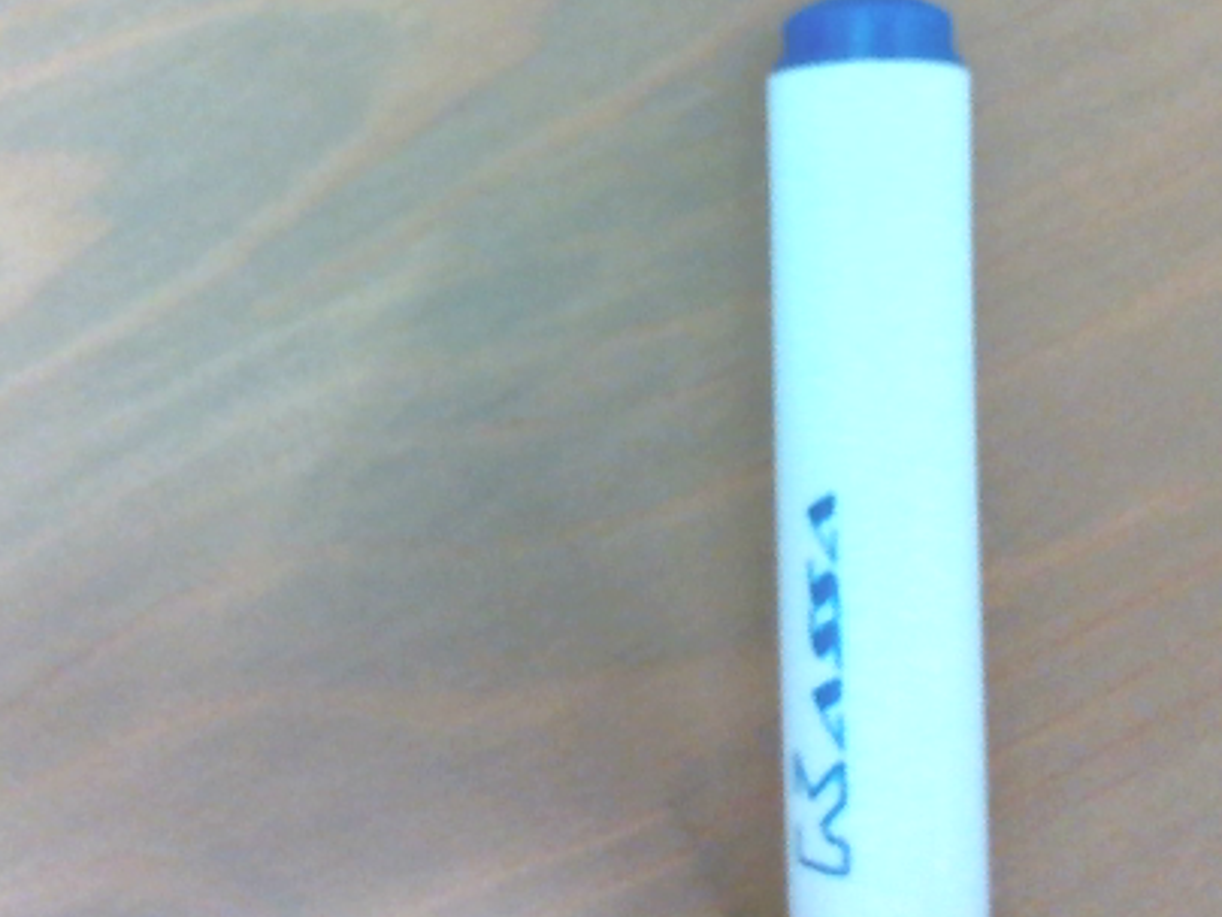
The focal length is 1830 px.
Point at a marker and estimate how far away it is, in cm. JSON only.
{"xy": [875, 497], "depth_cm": 12.8}
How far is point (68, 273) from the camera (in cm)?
14.7
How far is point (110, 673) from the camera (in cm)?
14.4
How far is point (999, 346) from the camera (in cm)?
14.8
